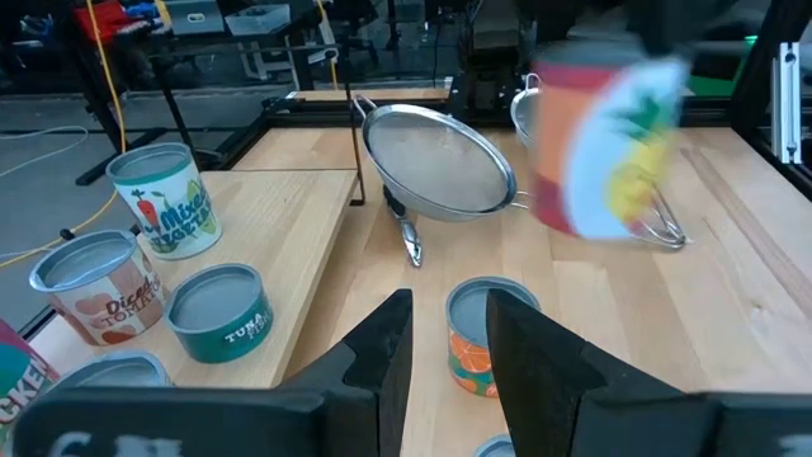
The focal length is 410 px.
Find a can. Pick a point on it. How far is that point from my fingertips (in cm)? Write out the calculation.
Where the fingertips would meet: at (447, 304), depth: about 11.0 cm
Can: at (154, 173), depth: about 33.0 cm
Ahead = object depth - fingertip depth = 33.0 - 11.0 = 22.0 cm
Right of the fingertips: about -21.7 cm
Down from the fingertips: about -6.7 cm
Straight-line distance = sqrt(ahead^2 + right^2 + down^2) = sqrt(22.0^2 + (-21.7)^2 + (-6.7)^2) = 31.6 cm
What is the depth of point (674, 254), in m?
0.392
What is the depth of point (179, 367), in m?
0.272
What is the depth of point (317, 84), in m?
2.473
